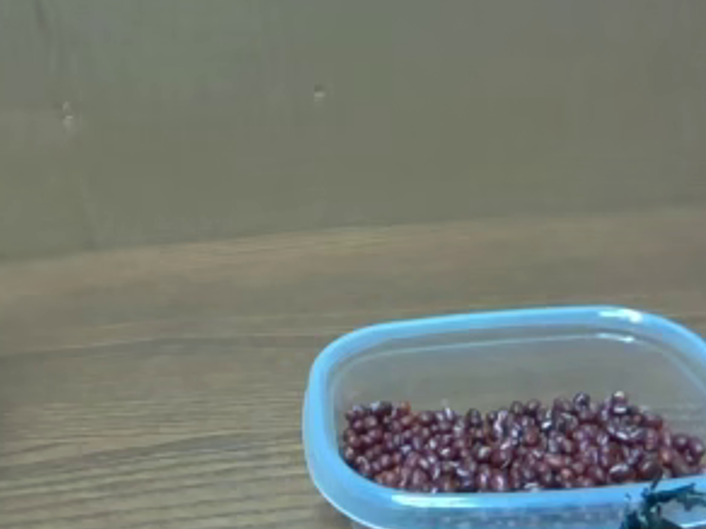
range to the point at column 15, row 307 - 0.539 meters
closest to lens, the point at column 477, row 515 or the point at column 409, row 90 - the point at column 477, row 515
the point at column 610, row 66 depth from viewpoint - 0.596 meters
